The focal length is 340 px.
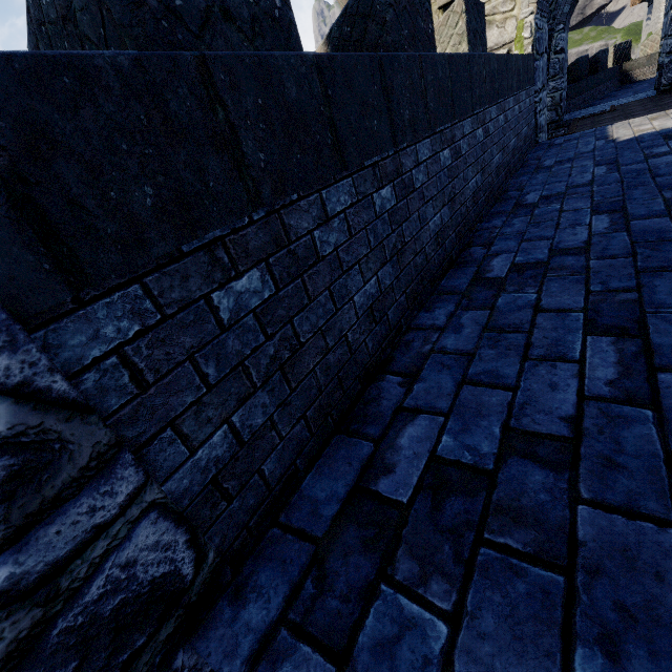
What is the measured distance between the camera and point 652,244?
2.50 metres

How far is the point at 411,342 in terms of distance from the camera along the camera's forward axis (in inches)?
93.4

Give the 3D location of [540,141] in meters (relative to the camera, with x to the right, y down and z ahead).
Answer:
(4.90, -4.67, 8.05)

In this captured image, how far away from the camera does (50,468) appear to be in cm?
84

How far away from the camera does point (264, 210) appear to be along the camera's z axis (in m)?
1.39

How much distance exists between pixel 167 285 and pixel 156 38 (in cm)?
140

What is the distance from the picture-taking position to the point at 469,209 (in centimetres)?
378

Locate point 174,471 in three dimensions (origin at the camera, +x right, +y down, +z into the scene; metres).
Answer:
(-0.55, 0.46, 1.14)

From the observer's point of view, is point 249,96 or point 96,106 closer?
point 96,106

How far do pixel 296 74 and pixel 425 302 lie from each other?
5.93 feet

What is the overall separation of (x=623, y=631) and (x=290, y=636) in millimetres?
956

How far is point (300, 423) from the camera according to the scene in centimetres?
165

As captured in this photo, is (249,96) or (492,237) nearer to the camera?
(249,96)

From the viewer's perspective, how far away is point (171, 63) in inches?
41.6

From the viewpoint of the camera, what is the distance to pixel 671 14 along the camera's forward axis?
1052 centimetres

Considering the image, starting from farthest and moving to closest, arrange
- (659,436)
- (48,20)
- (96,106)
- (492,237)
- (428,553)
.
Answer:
(492,237), (48,20), (659,436), (428,553), (96,106)

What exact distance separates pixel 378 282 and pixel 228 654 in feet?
6.16

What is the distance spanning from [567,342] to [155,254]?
2056 millimetres

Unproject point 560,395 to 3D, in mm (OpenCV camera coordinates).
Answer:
(1070, 283, 1604)

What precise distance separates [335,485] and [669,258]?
2652 mm

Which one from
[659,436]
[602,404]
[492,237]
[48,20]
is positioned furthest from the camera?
[492,237]

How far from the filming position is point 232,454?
1.33m
